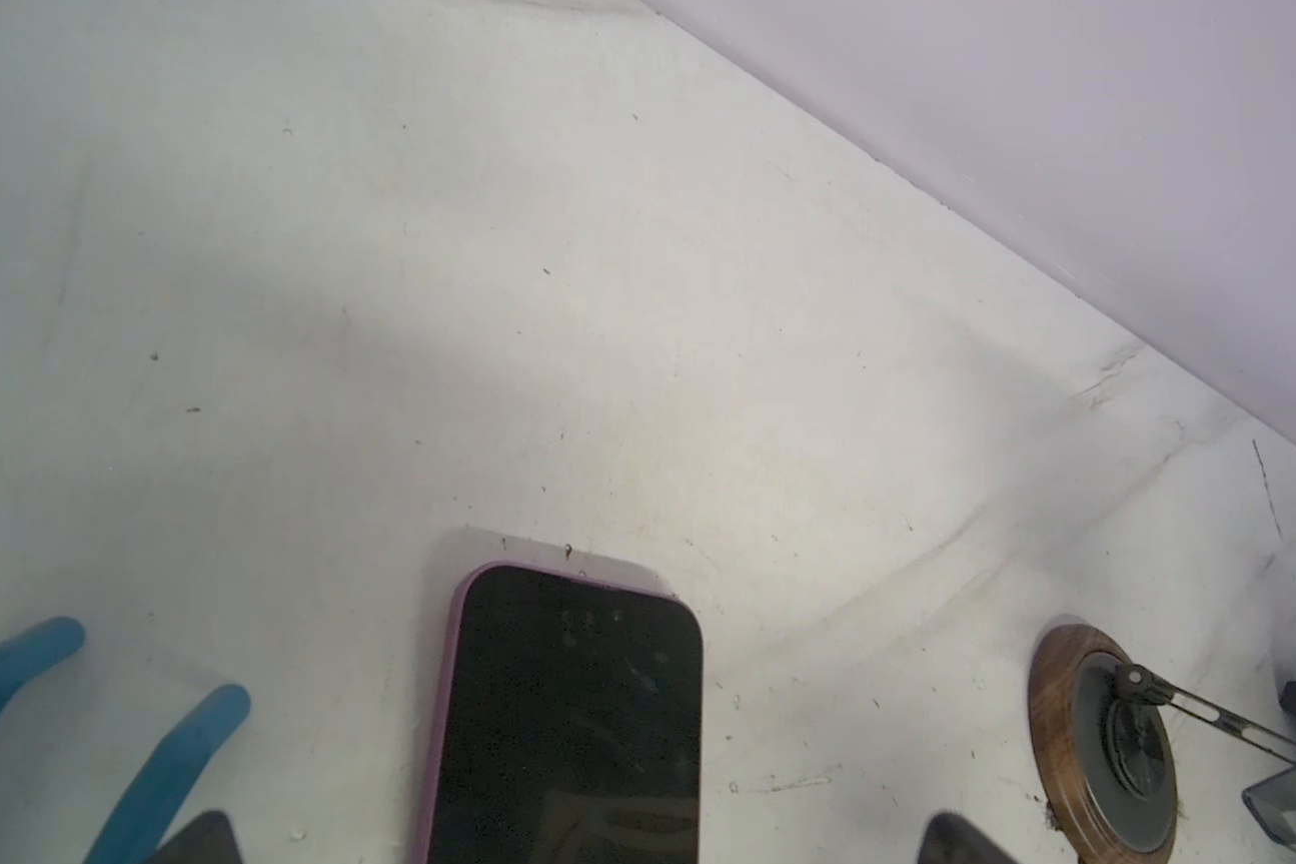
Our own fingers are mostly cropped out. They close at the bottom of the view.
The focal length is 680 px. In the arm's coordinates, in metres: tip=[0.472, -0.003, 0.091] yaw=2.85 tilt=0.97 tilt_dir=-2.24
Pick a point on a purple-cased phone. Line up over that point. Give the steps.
Purple-cased phone: pixel (556, 813)
Spot straight below the gripper: (452, 826)
Gap right in the image ≈ 0.024 m
Gap up in the image ≈ 0.002 m
Image right, in the arm's axes = (cos(yaw), sin(yaw)) = (cos(2.85), sin(2.85)) = (-0.958, 0.287)
Image up, in the arm's axes = (-sin(yaw), cos(yaw)) = (-0.287, -0.958)
Move = gap right · image right + gap up · image up = 0.024 · (-0.958, 0.287) + 0.002 · (-0.287, -0.958) = (-0.024, 0.005) m
New position = tip + move = (0.472, -0.003) + (-0.024, 0.005) = (0.448, 0.002) m
Distance to move = √((-0.024)² + 0.005²) = 0.025 m
Lined up already (within 0.02 m)? 0.025 ≥ 0.02, so no
